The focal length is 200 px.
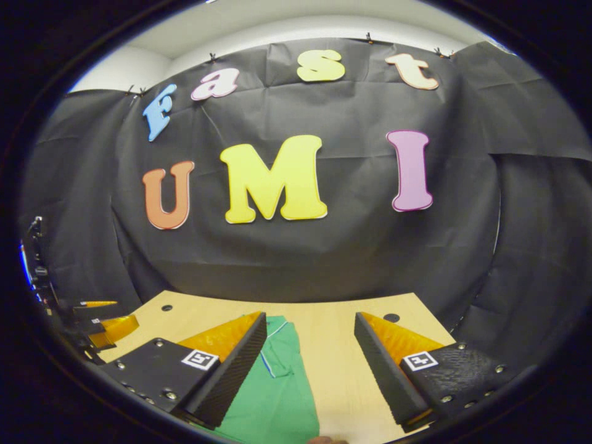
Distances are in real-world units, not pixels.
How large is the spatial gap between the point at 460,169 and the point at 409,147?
0.240m

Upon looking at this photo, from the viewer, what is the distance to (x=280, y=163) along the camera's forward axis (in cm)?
64.2

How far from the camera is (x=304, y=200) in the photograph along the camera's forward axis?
2.093 feet

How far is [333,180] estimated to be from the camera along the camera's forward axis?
24.43 inches

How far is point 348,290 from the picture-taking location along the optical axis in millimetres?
665

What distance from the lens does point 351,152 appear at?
60.5 centimetres

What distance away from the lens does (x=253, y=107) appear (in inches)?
25.25

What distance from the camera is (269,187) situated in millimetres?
652

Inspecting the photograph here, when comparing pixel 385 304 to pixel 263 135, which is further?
pixel 263 135

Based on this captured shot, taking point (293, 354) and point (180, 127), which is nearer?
point (293, 354)

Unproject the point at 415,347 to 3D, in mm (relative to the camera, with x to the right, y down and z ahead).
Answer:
(64, 78, 72)

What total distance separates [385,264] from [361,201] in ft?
0.878

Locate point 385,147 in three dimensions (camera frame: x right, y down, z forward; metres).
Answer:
(0.301, -0.295, 0.579)

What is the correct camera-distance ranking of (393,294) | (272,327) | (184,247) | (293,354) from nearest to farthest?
(293,354)
(272,327)
(393,294)
(184,247)

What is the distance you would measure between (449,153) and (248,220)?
0.800 m

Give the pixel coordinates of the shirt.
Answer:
(276,394)

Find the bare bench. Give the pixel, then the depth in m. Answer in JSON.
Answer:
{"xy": [335, 345], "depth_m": 0.427}

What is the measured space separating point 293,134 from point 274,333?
2.412 ft

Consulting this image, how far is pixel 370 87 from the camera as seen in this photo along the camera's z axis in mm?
569
